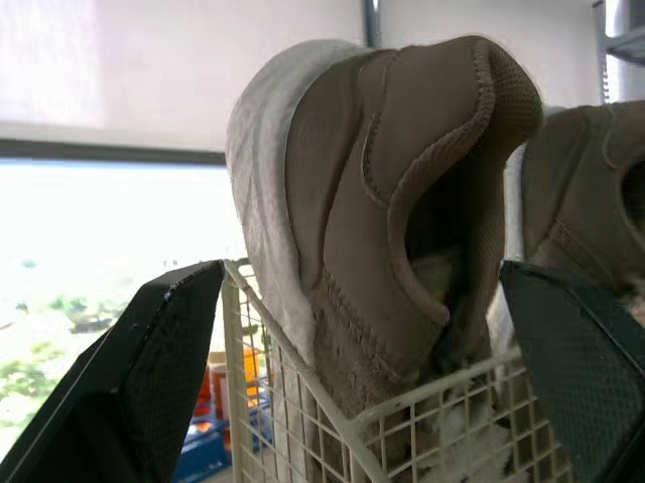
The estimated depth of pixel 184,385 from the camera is 7.6 cm.
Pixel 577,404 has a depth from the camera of 7.1 cm.
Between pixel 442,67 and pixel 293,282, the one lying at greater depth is pixel 293,282.
